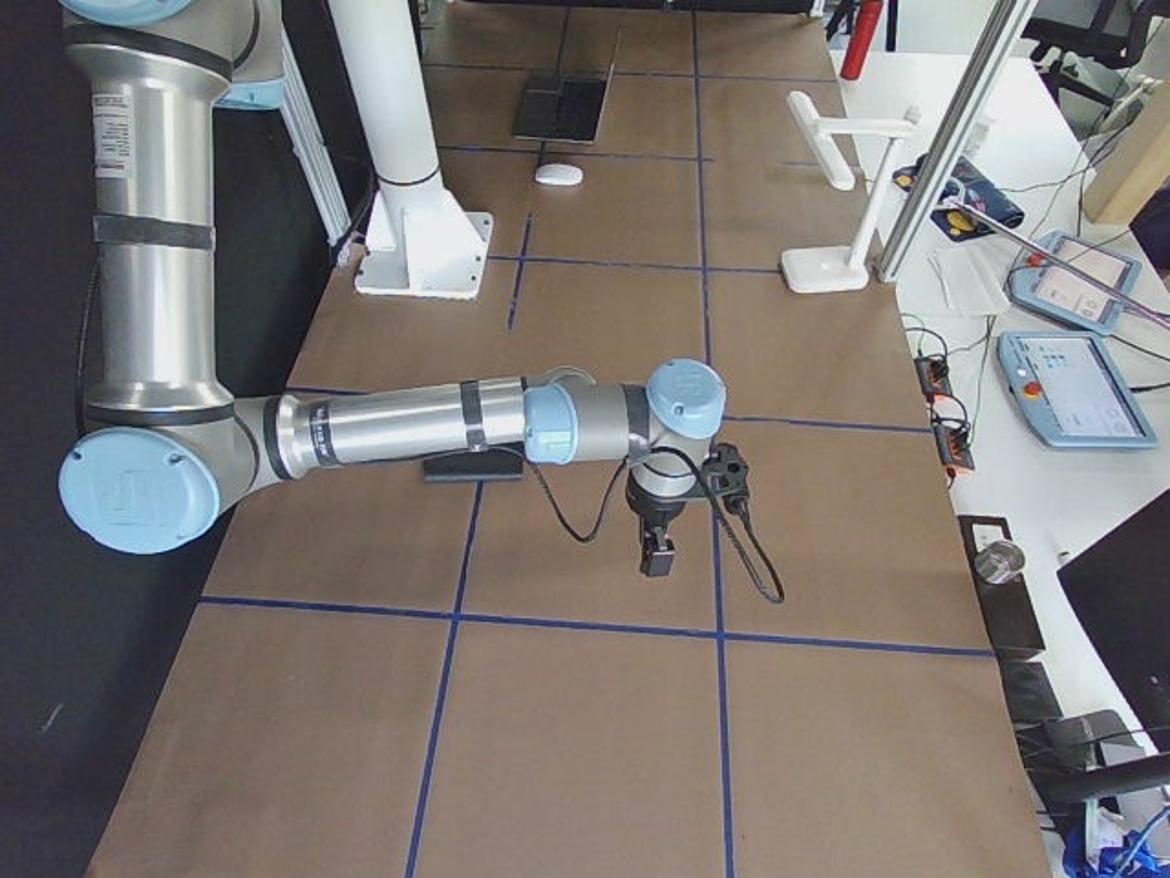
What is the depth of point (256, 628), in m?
1.015
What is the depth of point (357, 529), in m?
1.109
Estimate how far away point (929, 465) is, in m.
1.181
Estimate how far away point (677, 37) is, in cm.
206.5
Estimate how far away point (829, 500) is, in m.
1.144
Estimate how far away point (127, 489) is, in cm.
56.2
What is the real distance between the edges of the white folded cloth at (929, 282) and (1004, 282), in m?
0.160
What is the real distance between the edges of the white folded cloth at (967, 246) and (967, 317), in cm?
21.9
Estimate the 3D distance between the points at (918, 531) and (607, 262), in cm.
81.5
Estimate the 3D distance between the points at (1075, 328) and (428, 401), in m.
1.465
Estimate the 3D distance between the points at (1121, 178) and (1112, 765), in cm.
139.5
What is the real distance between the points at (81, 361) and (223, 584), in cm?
56.2
